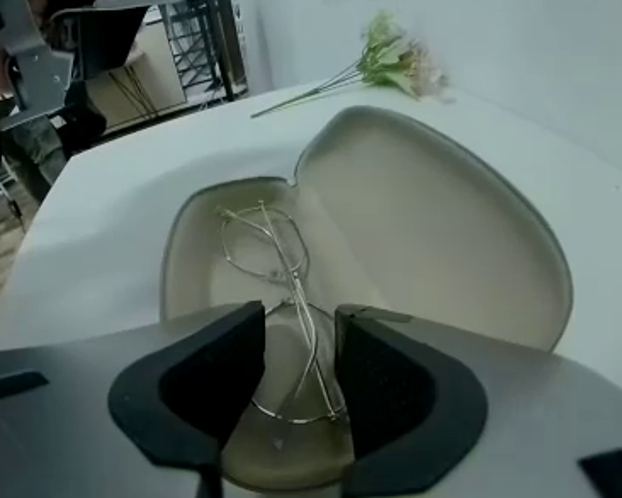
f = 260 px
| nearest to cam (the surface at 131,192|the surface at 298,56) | the surface at 131,192 |
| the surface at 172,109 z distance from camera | 84.9 inches |
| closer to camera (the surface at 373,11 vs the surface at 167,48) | the surface at 373,11 |
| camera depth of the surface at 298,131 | 10.5 inches |
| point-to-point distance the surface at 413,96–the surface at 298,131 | 7.0 inches |
